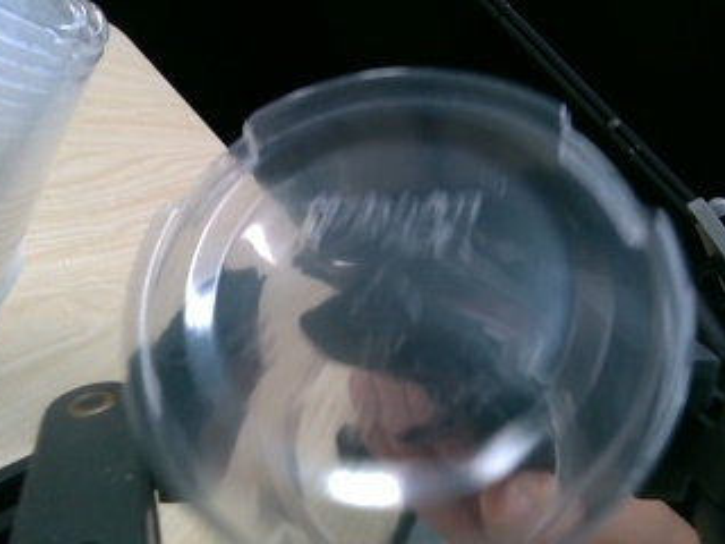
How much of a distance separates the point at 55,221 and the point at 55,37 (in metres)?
0.247

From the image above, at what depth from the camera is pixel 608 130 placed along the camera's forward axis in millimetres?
865

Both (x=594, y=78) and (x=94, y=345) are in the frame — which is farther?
(x=594, y=78)

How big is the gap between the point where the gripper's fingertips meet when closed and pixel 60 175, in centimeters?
34.3

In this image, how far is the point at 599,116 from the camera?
867 millimetres

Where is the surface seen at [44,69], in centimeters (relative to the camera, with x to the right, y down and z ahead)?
(-7.7, -4.9, 11.6)

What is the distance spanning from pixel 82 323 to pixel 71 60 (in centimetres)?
20.9

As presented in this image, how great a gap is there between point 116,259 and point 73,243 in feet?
0.095

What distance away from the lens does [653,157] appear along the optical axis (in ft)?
2.786

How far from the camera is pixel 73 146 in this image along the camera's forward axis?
0.389 metres

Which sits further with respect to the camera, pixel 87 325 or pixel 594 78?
pixel 594 78

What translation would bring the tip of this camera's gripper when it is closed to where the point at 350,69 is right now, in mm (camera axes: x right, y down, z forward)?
(-34, -419, 882)

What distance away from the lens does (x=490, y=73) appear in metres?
0.909

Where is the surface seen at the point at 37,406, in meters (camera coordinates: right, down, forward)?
(-0.160, 0.066, 0.238)

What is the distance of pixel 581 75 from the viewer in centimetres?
87.0

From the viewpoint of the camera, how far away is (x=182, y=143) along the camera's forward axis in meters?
0.517

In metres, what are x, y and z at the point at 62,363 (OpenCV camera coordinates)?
(-0.162, 0.050, 0.262)

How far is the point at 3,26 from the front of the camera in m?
0.107

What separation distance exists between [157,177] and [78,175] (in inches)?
3.23

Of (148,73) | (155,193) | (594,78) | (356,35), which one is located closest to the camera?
(155,193)

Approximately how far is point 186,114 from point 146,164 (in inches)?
6.30

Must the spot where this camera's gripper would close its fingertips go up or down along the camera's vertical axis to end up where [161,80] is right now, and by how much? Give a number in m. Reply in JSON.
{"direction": "up", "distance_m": 0.239}

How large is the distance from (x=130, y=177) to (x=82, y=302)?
156 mm

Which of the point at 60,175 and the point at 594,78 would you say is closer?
the point at 60,175

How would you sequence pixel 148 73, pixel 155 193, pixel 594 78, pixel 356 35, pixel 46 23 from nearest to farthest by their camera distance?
pixel 46 23 → pixel 155 193 → pixel 148 73 → pixel 594 78 → pixel 356 35

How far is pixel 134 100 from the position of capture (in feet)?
1.666

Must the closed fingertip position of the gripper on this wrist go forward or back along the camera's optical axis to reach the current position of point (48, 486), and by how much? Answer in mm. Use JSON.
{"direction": "back", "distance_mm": 57}
